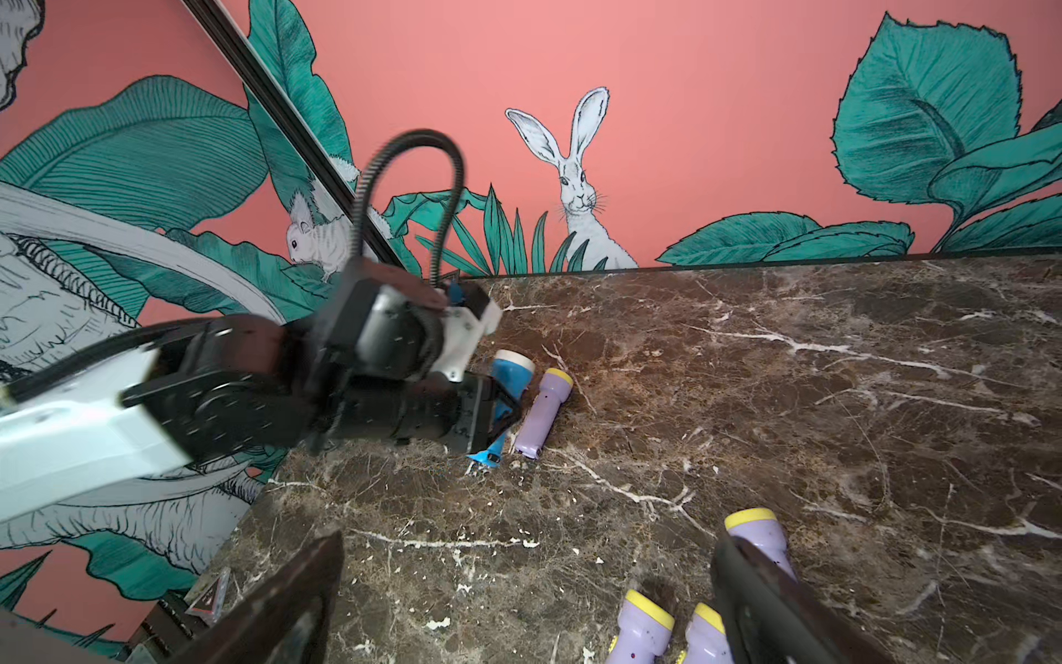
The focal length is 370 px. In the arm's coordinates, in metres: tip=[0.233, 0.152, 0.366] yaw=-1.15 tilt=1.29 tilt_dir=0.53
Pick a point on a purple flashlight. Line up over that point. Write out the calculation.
Purple flashlight: pixel (543, 411)
Where the gripper would land: below the image
Offset right in the image: about -0.096 m
Offset up in the image: about 0.278 m
Image right, in the arm's axes = (cos(yaw), sin(yaw)) = (cos(-1.15), sin(-1.15)) = (0.408, -0.913)
Image up, in the arm's axes = (-sin(yaw), cos(yaw)) = (0.913, 0.408)
Move = offset right * image right + offset up * image up = -0.096 * (0.408, -0.913) + 0.278 * (0.913, 0.408) = (0.215, 0.201) m
New position = tip + move = (0.233, 0.152) + (0.215, 0.201) = (0.448, 0.353) m
Distance to move = sqrt(0.215^2 + 0.201^2) = 0.294 m
Lined up already (within 0.02 m)? 0.294 >= 0.02, so no
